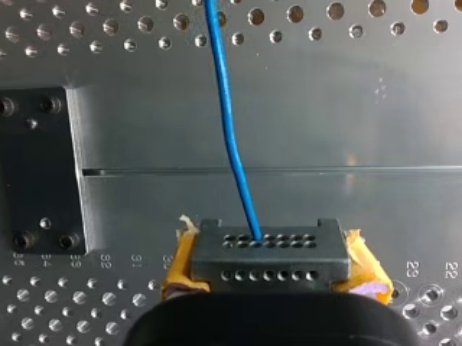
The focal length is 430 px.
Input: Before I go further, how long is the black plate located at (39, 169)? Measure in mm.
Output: ~98 mm
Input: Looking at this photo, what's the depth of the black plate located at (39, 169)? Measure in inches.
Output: ~10.1 in
